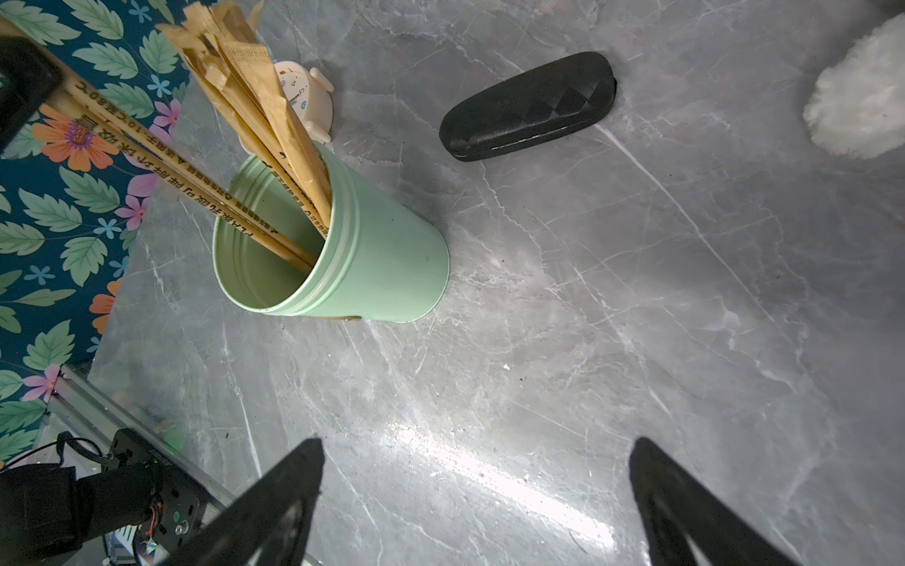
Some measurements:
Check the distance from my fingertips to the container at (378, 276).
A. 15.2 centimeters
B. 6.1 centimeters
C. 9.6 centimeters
A
